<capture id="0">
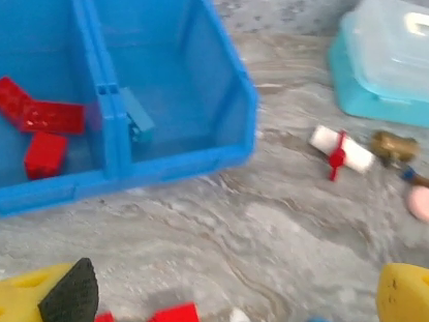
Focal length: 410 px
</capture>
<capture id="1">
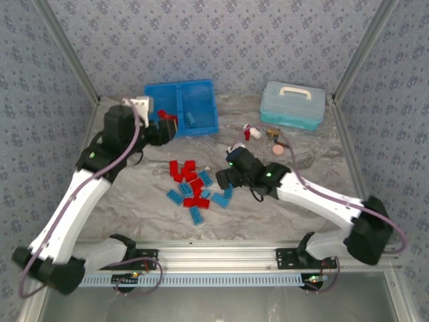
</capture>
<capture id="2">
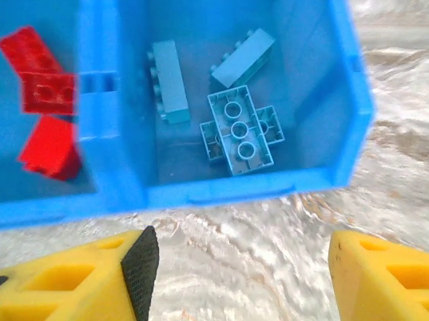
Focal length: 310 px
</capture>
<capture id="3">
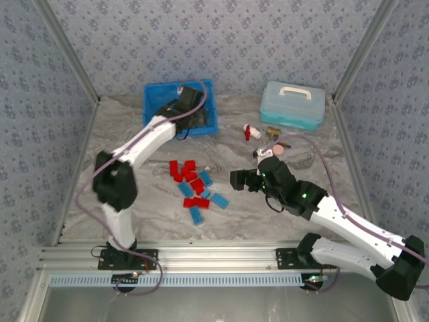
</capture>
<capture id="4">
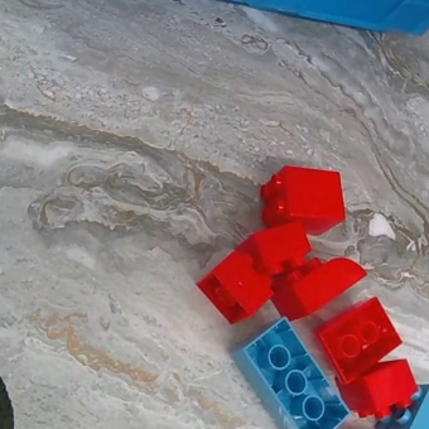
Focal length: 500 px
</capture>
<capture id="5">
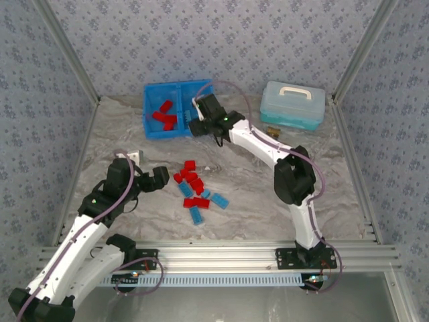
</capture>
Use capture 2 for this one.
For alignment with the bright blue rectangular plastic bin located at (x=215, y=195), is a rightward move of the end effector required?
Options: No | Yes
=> No
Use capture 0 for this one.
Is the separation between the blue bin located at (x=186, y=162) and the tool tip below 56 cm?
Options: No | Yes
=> Yes
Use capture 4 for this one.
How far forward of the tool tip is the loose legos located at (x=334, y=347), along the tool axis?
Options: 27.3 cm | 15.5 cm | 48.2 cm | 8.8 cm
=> 15.5 cm
